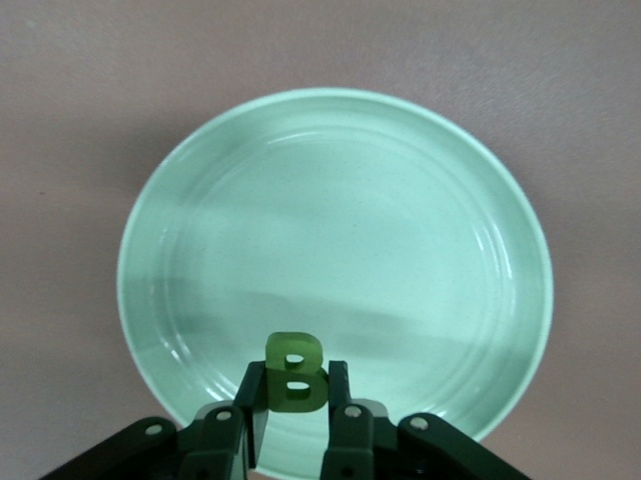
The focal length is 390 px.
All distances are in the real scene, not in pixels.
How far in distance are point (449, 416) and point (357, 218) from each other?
0.113m

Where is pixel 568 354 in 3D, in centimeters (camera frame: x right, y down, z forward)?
(12.8, 5.9, 20.0)

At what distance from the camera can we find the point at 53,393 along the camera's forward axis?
0.233m

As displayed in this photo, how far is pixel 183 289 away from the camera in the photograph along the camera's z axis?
7.80 inches

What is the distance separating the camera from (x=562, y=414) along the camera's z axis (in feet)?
0.688

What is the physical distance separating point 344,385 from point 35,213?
0.604 ft

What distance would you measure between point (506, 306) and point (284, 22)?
165 mm

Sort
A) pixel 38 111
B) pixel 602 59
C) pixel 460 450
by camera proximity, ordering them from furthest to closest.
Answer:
pixel 38 111, pixel 602 59, pixel 460 450

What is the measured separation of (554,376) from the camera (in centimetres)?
20.4

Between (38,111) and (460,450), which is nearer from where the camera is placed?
(460,450)

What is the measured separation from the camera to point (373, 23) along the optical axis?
0.167 metres

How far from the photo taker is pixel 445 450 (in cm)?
9.7

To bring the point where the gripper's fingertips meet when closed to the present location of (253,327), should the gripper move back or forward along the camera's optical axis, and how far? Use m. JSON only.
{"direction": "forward", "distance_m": 0.041}

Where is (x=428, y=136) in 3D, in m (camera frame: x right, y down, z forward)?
(0.044, -0.044, 0.162)

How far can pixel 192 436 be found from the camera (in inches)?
4.46

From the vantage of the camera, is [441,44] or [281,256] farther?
[281,256]

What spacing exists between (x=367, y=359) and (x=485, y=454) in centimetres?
11.1

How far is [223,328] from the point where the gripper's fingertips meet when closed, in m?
0.061

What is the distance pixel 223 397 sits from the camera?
210 millimetres

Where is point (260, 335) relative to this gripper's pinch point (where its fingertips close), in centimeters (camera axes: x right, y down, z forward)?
(-2.2, -1.0, 4.2)

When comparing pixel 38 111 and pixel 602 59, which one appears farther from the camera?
pixel 38 111

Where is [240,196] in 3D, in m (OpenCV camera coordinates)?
(-0.039, -0.022, 0.186)

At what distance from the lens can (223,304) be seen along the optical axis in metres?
0.202

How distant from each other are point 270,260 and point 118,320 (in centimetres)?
9.7

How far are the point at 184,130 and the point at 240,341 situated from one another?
4.40 inches

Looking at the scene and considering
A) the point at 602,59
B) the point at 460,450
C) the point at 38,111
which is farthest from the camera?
the point at 38,111

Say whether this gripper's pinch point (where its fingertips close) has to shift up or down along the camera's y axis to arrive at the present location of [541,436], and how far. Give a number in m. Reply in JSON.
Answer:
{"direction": "down", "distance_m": 0.049}
